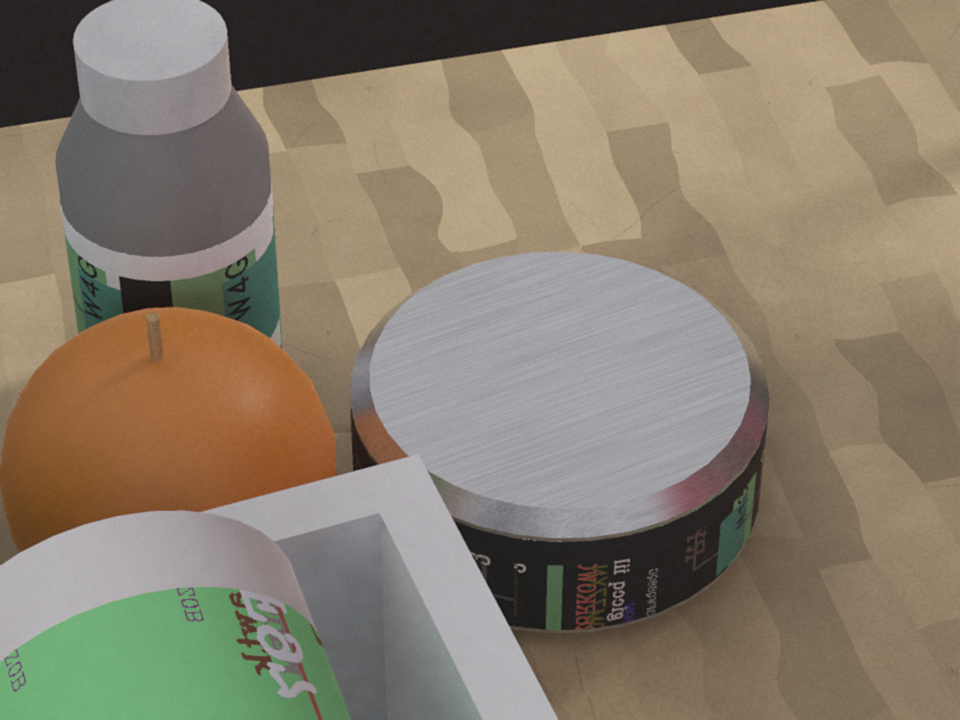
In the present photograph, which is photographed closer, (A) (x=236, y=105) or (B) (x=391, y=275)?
(A) (x=236, y=105)

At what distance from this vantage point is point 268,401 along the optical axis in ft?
1.591

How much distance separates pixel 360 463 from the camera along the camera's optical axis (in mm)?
517

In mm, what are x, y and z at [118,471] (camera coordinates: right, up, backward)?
(-67, -21, -473)

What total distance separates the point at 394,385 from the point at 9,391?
0.328ft

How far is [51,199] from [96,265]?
0.333ft

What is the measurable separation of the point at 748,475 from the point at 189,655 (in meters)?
0.175

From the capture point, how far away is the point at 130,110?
49.8 cm

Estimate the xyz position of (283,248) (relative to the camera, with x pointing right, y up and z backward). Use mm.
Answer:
(-46, 26, -604)

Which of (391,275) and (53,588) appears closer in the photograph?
(53,588)

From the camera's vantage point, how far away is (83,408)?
479mm

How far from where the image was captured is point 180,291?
520 mm

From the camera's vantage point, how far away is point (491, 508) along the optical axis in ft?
1.617

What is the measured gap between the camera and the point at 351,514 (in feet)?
1.423

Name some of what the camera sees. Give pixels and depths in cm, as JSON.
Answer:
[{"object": "bottle", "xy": [165, 172], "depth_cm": 50.5}]

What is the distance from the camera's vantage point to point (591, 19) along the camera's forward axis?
0.864 m

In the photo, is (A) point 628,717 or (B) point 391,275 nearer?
(A) point 628,717

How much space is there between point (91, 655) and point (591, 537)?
0.148m
